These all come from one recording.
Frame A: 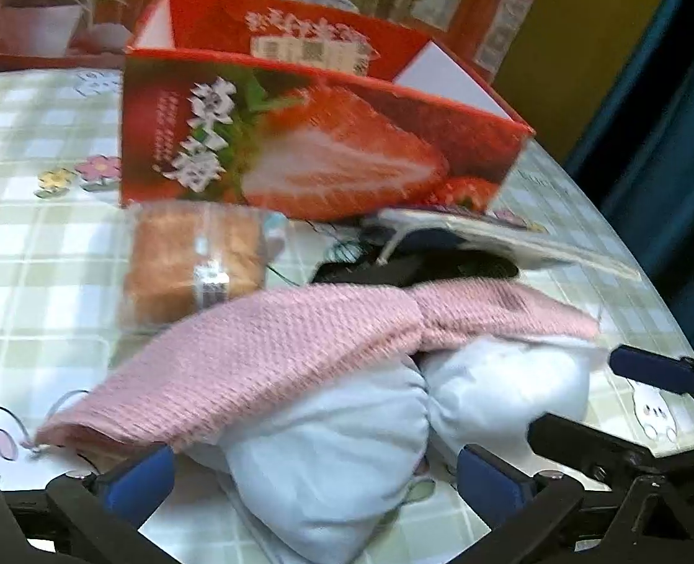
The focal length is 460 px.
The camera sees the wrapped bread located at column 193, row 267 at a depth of 22 centimetres.
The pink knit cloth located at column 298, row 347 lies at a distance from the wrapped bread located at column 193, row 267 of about 8 centimetres.
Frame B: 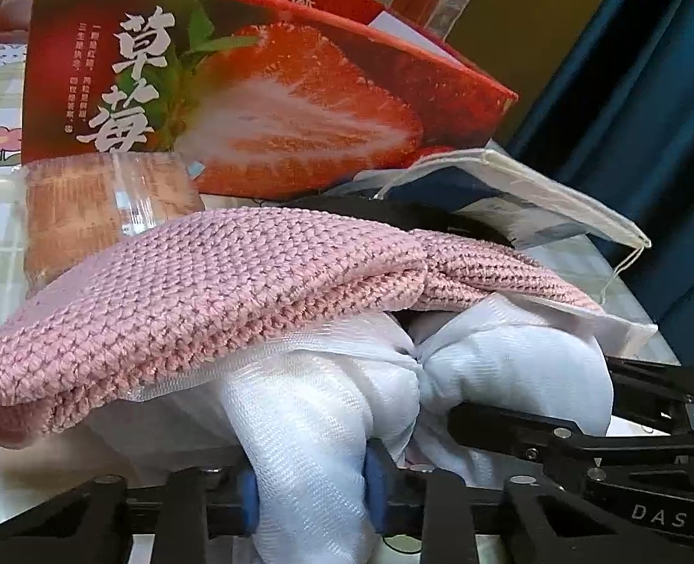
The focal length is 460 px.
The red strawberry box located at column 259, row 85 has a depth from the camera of 23 centimetres.
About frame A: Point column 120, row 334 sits 23 centimetres from the camera.
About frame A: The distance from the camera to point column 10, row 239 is 25 centimetres.
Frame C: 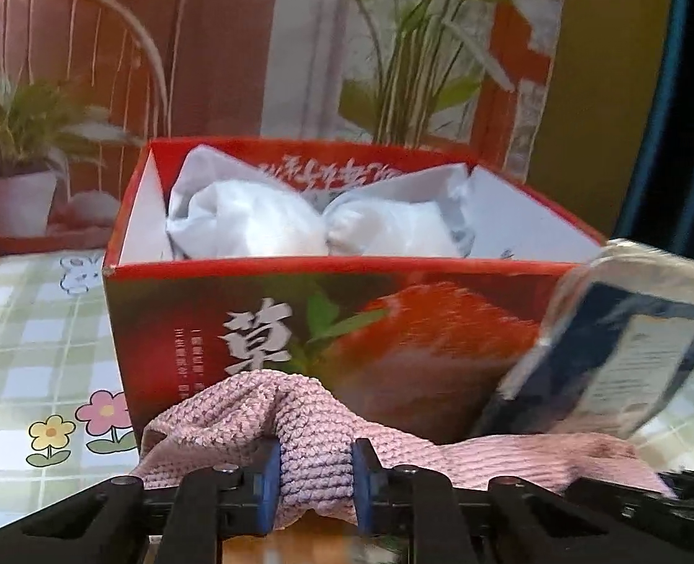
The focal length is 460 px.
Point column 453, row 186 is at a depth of 41 centimetres.
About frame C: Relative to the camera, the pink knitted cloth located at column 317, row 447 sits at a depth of 13 centimetres.
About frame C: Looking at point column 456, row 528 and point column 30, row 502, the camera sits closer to point column 456, row 528.
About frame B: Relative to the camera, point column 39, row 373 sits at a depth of 9 centimetres.
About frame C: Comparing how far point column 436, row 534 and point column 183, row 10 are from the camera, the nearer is point column 436, row 534.
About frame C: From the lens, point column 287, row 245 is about 30 centimetres away.
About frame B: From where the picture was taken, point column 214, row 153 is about 25 centimetres away.
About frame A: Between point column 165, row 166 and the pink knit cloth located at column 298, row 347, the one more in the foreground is the pink knit cloth located at column 298, row 347.
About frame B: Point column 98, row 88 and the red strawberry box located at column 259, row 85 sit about 8 centimetres from each other.
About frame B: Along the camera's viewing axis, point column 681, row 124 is 52 centimetres out.
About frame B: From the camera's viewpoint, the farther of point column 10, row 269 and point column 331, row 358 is point column 10, row 269.
